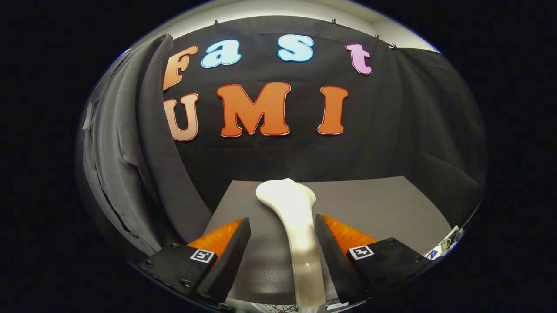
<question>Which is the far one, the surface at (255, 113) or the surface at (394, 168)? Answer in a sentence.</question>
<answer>That's the surface at (394, 168).</answer>
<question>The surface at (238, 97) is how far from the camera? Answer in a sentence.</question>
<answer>That's 656 mm.</answer>
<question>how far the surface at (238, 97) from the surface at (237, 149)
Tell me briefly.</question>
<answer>Around 340 mm.</answer>
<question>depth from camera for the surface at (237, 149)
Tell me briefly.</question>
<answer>797 mm.</answer>
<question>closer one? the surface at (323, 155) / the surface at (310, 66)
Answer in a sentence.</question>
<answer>The surface at (310, 66) is nearer.</answer>
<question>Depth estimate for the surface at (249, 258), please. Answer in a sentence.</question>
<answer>I'd estimate 152 mm.</answer>
